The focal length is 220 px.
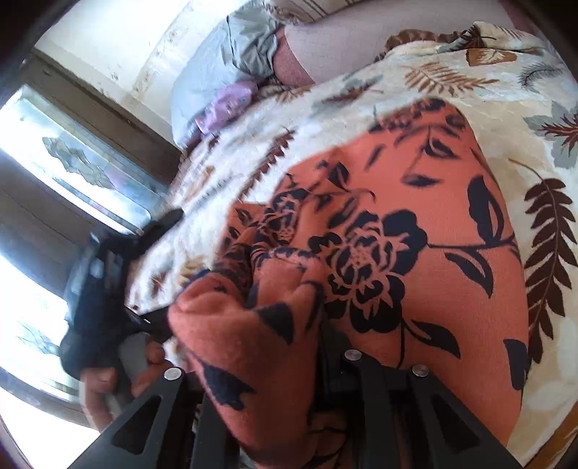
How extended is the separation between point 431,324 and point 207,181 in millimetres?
503

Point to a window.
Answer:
[72,173]

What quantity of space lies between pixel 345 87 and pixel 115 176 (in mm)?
1076

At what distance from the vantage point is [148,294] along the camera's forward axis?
15.40 inches

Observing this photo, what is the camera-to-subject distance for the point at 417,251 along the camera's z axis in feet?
0.368

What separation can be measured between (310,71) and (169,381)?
2.033 feet

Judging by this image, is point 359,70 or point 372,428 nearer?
point 372,428

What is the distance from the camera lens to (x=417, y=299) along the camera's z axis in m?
0.101

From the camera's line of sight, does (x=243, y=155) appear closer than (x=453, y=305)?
No

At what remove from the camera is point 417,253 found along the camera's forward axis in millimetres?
112

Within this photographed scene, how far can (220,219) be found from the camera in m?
0.337

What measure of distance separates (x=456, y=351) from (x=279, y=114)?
51.5 cm

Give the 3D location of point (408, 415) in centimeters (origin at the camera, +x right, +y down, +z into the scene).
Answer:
(4.0, 5.6, 5.3)

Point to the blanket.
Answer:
(542, 90)

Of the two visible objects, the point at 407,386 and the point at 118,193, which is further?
the point at 118,193

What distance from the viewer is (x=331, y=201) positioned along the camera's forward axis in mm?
160

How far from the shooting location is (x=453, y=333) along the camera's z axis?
81 mm

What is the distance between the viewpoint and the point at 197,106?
1.945 feet

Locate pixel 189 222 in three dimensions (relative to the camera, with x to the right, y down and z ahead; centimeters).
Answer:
(-21.4, -6.6, 42.3)
